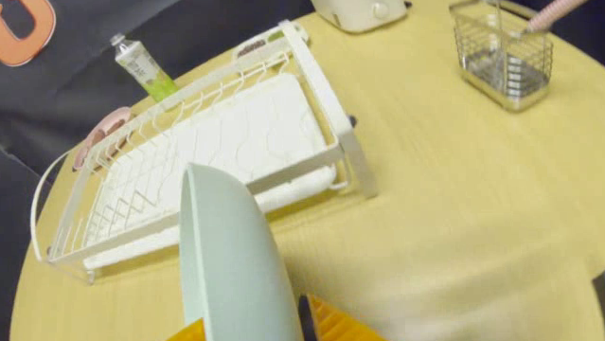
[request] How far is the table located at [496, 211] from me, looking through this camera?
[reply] 209 mm
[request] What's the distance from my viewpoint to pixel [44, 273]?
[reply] 385 mm
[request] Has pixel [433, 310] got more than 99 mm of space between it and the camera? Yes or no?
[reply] Yes
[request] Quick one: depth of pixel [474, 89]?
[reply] 309 mm
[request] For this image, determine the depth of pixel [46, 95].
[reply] 654 mm
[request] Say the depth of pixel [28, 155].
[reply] 721 mm
